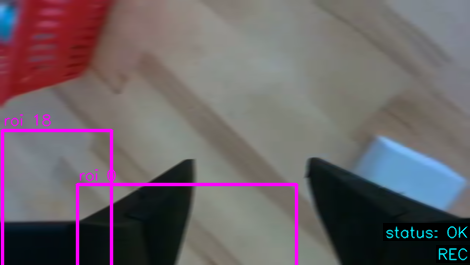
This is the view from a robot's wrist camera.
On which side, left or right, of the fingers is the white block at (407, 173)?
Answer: Right.
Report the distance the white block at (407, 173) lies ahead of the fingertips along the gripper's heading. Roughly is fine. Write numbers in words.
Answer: Two centimetres.
